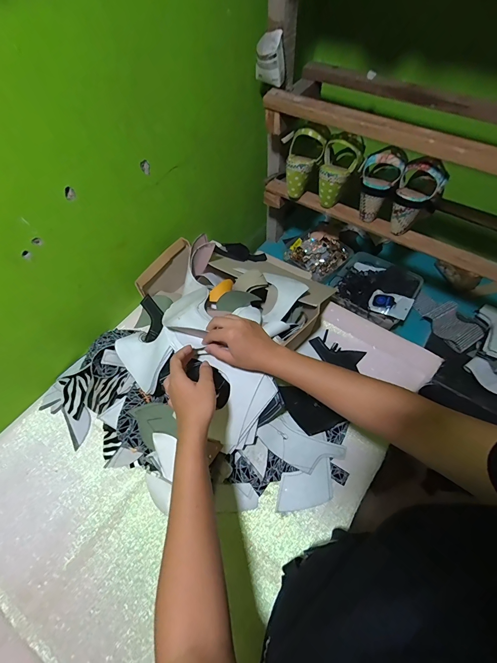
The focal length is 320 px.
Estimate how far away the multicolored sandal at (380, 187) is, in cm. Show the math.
Opposite edges: (398, 147), (361, 220)
Real size: about 17.1 cm
Apparent size = sqrt((398 - 361)^2 + (220 - 147)^2) = 82 px
Distance = focal length * real size / apparent size = 320 * 17.1 / 82 = 66.7 cm
